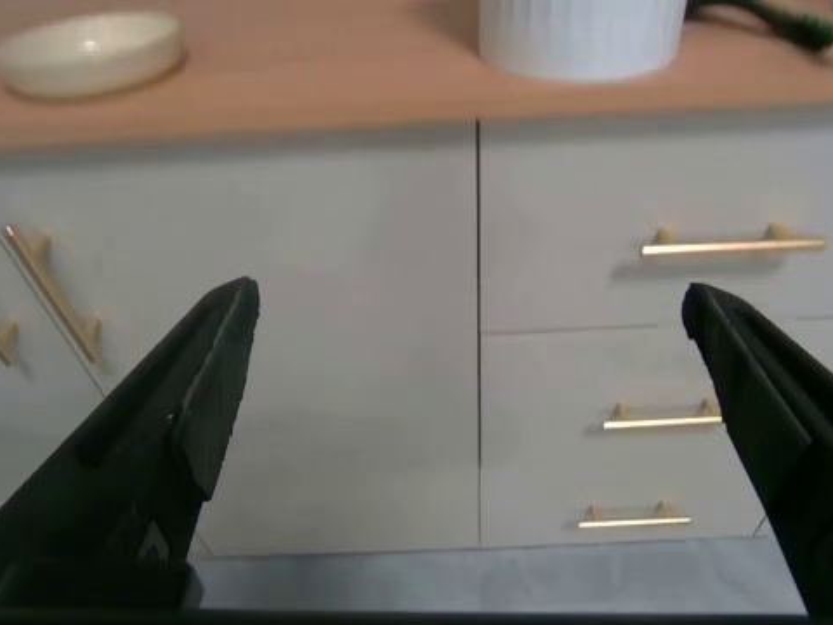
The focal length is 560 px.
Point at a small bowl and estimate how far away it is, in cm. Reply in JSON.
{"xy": [106, 59], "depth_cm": 37.4}
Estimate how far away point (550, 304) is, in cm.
51.5
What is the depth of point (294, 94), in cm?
37.9
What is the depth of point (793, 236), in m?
0.463
